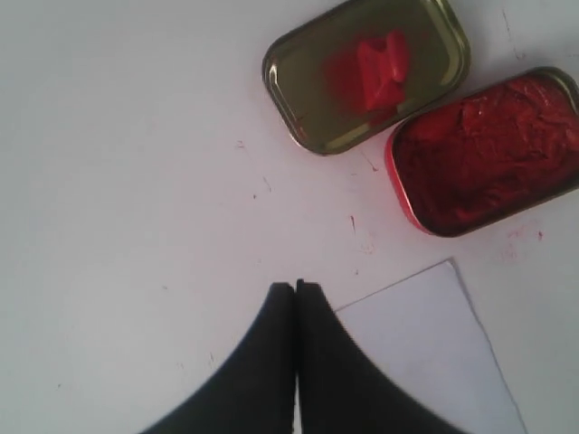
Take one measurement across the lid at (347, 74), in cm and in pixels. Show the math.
Real size ≈ 13.7 cm
Endpoints: (281, 111), (455, 16)
Size in the image = √((455 - 281)² + (111 - 16)²) = 198 px
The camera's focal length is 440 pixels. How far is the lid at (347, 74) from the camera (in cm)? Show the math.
Depth = focal length × real size / size in the image = 440 × 13.7 / 198 = 30.4 cm
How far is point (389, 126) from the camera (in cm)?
30.3
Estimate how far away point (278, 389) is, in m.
0.071
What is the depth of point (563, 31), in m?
0.317
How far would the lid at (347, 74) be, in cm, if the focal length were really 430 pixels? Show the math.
Depth = focal length × real size / size in the image = 430 × 13.7 / 198 = 29.8 cm
